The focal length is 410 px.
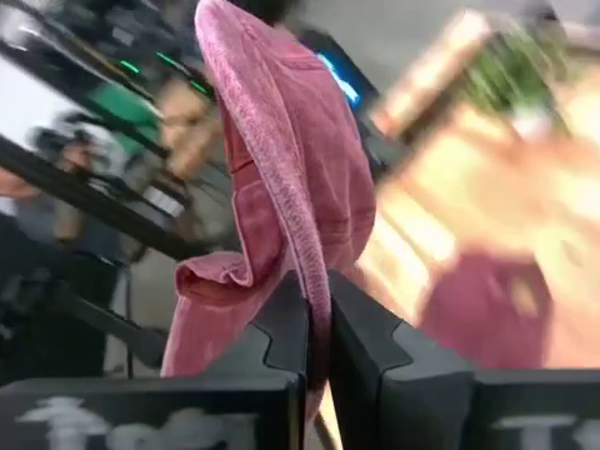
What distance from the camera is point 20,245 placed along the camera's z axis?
2930mm

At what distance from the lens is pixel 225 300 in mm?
130

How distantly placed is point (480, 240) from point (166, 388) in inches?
27.18

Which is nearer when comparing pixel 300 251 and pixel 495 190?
pixel 300 251

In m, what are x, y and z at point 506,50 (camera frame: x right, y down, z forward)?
(0.306, -0.259, 0.613)

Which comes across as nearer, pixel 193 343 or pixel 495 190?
pixel 193 343

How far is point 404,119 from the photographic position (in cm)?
90.2

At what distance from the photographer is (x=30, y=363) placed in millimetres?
2682

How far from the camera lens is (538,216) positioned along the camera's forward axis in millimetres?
616

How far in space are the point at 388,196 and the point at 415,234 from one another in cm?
12.2

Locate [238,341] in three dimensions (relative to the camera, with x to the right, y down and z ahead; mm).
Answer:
(-10, 19, 66)

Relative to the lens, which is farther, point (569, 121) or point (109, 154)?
point (109, 154)

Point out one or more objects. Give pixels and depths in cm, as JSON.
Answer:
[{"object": "lifted hat", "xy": [284, 188], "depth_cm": 8.9}]

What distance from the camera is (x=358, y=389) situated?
0.073 meters

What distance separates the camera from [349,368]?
0.077 meters

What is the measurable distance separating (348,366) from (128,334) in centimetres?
92.7

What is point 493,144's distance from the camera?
28.74 inches

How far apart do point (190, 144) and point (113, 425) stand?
187.5cm
